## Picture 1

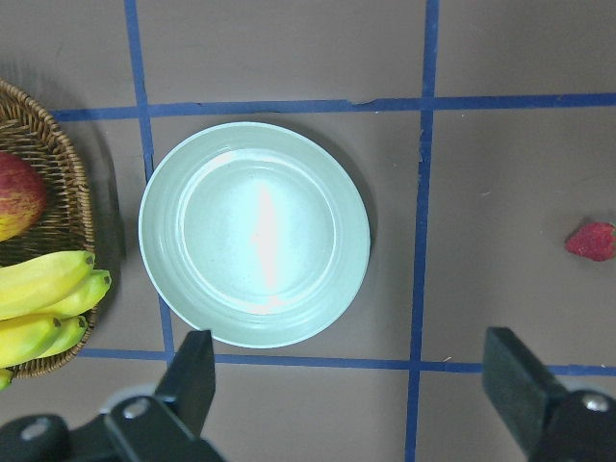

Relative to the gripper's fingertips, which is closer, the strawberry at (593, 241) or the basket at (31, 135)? The strawberry.
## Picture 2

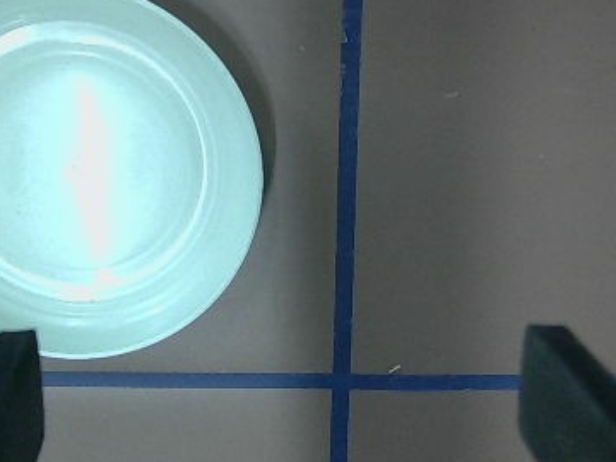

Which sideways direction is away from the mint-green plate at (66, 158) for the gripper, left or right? Right.
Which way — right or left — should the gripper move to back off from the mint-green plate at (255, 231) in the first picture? Right.
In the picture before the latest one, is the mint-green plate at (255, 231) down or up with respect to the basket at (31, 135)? Down.
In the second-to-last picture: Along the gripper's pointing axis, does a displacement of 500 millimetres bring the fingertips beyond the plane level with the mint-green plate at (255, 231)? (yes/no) Yes.
